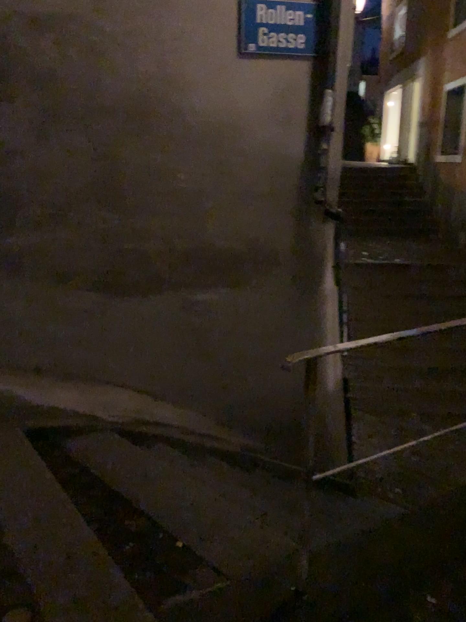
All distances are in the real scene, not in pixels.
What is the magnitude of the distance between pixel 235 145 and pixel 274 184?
354 mm

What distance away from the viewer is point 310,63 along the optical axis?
315 cm

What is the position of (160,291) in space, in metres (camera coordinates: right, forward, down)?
(-0.47, 3.40, -0.08)

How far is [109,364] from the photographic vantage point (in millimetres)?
3473

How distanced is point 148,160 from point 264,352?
1.53m

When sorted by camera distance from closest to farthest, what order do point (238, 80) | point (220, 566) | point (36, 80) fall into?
point (220, 566) < point (36, 80) < point (238, 80)

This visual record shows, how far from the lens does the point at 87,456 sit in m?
2.62

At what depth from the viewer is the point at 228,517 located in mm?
2213

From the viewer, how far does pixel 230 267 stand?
11.3 ft

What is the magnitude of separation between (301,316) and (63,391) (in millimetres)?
1669

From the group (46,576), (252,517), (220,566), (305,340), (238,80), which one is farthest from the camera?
(305,340)

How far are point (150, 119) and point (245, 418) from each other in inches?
84.5

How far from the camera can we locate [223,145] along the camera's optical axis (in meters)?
3.21

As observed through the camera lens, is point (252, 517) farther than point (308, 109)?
No

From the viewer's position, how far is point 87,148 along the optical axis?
10.0 ft

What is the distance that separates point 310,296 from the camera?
3623 mm

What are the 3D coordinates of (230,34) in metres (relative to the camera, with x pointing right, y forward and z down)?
(-0.01, 3.04, -1.59)

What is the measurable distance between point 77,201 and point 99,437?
1.40 metres

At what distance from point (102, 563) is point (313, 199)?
2485 millimetres

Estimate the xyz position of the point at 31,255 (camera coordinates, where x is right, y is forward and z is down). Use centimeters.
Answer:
(-123, 318, -30)

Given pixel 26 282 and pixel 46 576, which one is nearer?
pixel 46 576

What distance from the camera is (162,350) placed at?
352cm

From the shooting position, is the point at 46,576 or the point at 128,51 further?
the point at 128,51
